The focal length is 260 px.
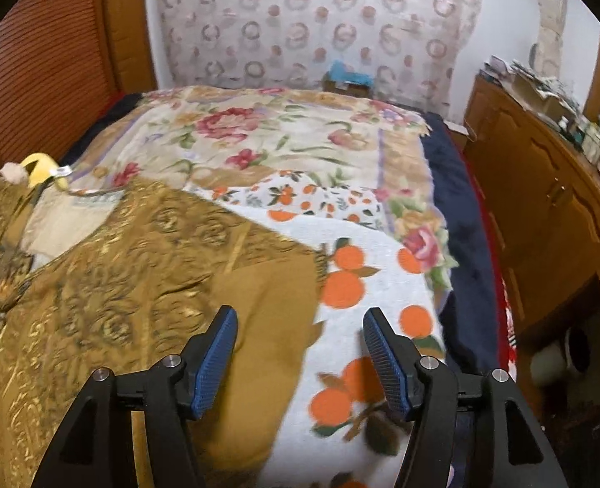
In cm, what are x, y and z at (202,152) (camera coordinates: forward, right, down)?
(72.0, -29.9, -28.4)

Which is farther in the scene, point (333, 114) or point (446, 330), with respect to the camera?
point (333, 114)

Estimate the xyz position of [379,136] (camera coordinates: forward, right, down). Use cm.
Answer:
(81.5, 27.6, -37.5)

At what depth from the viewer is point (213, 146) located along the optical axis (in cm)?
74.7

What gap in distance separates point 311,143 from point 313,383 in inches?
29.71

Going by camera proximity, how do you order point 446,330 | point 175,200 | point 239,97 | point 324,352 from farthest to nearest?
point 239,97 > point 446,330 > point 175,200 > point 324,352

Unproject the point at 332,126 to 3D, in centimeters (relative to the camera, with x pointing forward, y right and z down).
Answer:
(84.8, 11.7, -41.8)

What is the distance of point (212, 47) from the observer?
1.42 meters

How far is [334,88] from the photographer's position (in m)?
1.39

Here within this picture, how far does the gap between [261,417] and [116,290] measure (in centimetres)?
11.4

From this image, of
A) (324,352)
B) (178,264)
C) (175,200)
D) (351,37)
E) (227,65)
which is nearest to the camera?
(324,352)

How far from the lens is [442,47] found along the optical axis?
1.10 meters

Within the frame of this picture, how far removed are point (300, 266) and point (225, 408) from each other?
8.7cm

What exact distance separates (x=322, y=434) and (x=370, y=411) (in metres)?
0.03

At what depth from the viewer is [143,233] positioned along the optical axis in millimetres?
157

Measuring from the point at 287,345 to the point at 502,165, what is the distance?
1.52m

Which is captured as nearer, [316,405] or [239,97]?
[316,405]

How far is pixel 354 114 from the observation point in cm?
91.6

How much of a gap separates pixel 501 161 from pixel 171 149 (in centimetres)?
157.7

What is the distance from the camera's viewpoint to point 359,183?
0.64 metres

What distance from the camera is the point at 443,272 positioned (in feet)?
1.51

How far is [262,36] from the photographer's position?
1.34 meters

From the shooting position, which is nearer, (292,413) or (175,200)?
(292,413)
